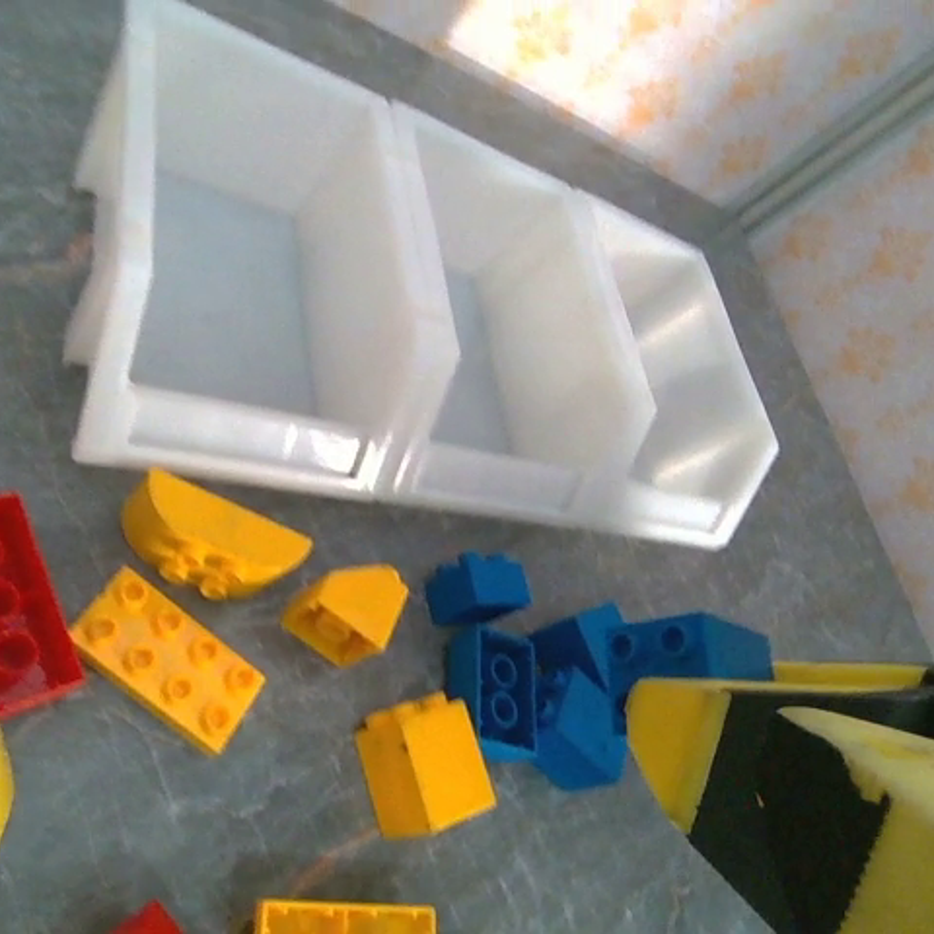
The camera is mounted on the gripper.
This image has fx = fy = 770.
Two claims: the blue lego at (491, 672) is to the left of the yellow brick at (133, 633), or the blue lego at (491, 672) is to the right of the yellow brick at (133, 633), from the camera's view. Which direction appears in the true claim: left or right? Return JSON.
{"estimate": "right"}
If the arms must not cross, with one working from the image's left and the other from its right, which object goes to the right arm, the yellow brick at (133, 633) or the blue lego at (491, 672)? Return JSON.
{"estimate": "the blue lego"}
